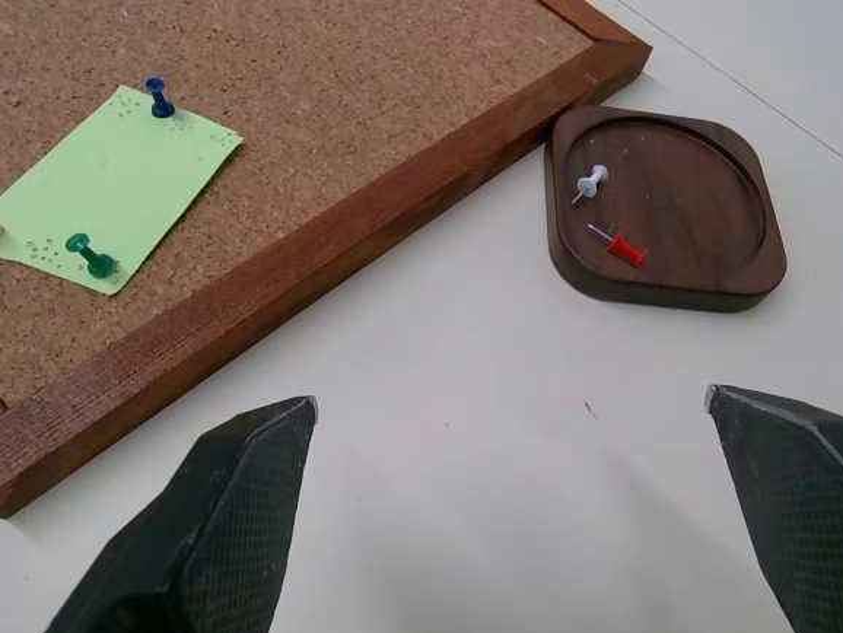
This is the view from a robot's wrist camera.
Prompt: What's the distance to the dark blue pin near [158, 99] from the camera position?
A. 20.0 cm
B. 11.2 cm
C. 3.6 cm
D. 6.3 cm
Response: A

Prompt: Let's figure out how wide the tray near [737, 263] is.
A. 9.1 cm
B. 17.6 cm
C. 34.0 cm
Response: A

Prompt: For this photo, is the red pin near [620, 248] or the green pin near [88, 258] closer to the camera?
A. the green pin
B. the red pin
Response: A

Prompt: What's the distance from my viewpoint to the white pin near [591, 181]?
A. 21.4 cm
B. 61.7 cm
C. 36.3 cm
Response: A

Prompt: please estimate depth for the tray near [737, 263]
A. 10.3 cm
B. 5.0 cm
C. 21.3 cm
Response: C

